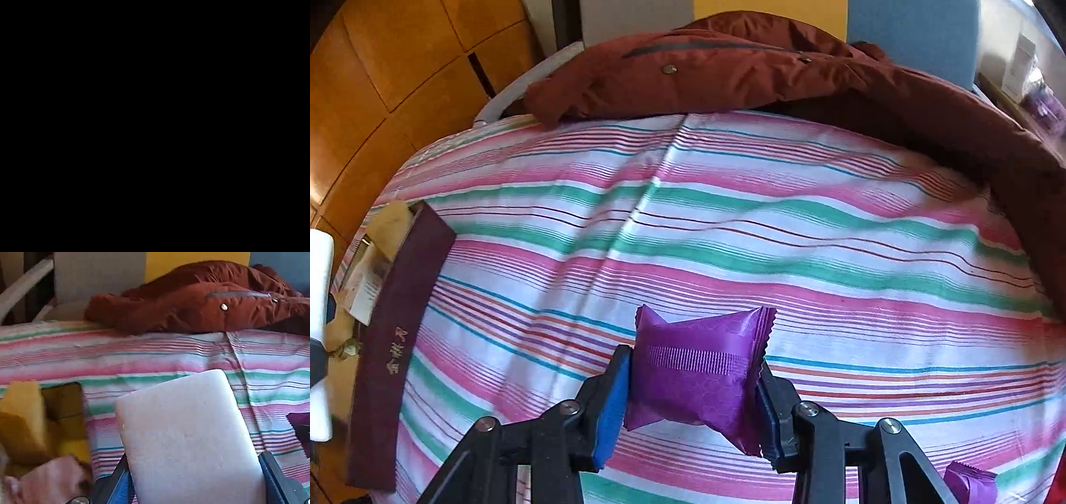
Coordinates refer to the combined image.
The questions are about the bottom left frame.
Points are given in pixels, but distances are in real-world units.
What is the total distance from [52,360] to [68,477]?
221 millimetres

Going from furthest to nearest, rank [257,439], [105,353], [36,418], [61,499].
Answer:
[105,353] → [257,439] → [36,418] → [61,499]

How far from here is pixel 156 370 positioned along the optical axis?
1.068 feet

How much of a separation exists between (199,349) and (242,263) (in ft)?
2.04

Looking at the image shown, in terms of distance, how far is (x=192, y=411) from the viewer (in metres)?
0.10

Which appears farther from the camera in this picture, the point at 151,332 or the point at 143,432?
the point at 151,332

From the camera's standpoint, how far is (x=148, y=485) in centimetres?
9.1

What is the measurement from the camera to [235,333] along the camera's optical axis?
0.39 metres

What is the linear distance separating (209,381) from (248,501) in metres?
0.06

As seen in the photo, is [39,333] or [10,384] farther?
[39,333]

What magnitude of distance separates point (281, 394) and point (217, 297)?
17.5cm

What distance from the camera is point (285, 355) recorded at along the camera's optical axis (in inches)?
14.16

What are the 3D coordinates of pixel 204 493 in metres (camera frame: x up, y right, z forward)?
(-0.046, 0.018, 0.086)

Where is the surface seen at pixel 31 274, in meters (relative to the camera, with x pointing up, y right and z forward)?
(0.355, -0.443, 0.712)

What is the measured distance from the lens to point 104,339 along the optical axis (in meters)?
0.38

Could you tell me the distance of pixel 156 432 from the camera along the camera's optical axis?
0.10 metres

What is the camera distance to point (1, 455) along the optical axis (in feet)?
0.68

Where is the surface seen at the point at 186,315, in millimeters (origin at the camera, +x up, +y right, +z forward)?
(95, 45, 353)

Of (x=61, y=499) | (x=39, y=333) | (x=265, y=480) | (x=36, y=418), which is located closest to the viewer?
(x=265, y=480)

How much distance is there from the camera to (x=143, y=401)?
4.21 inches

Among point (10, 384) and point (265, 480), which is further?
point (10, 384)

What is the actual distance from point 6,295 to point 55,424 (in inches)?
22.17

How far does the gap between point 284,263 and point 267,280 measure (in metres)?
0.42
